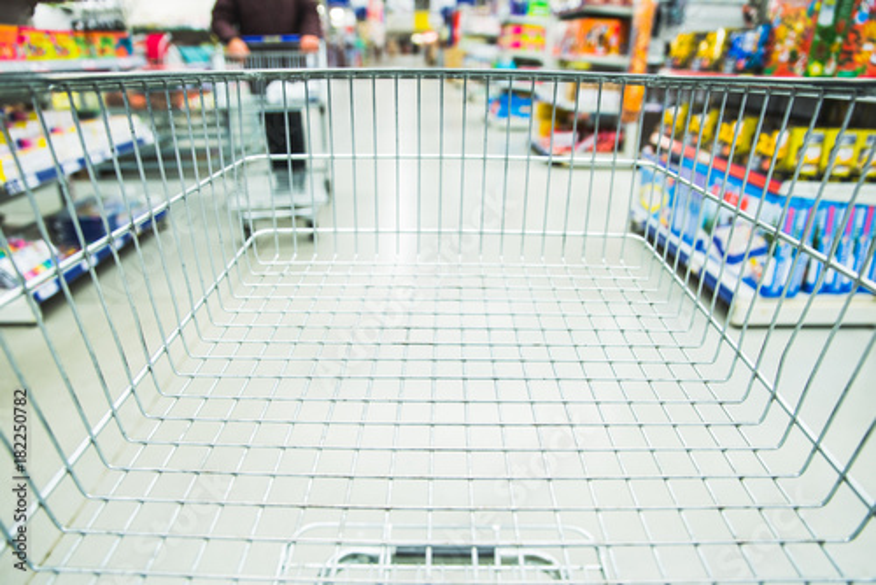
How long is the blue product package at pixel (801, 258), measured along its longest visible side? Give it in m. Round it. Format: JSON

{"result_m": 0.3}

Tell me the distance from the viewpoint to the blue product package at pixel (801, 258). Give it in m. Round it. Format: JSON

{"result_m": 1.9}

